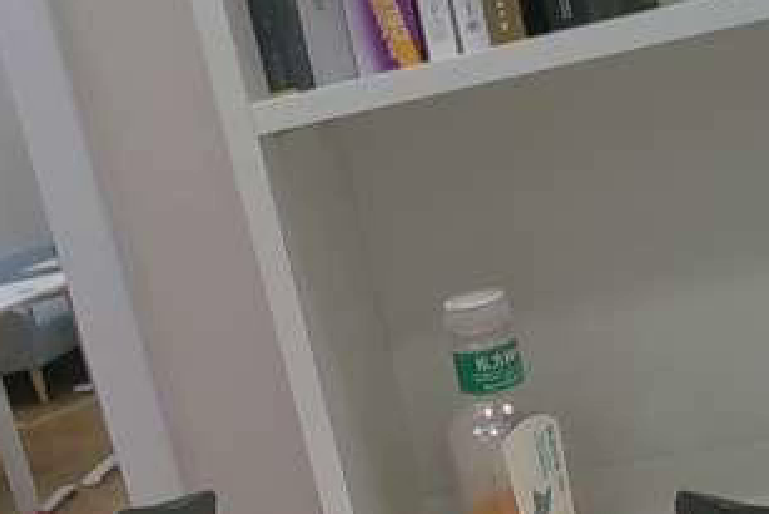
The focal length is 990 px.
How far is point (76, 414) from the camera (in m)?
4.499
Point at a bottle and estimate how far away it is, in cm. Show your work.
Position in the image: (507, 447)
Endpoints: (454, 458), (557, 436)
Apparent size = sqrt((557 - 454)^2 + (458 - 436)^2) = 105 px
Actual size: about 6.2 cm
Depth = focal length * actual size / apparent size = 990 * 6.2 / 105 = 58.5 cm
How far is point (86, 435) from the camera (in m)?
4.091
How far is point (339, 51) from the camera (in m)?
0.601
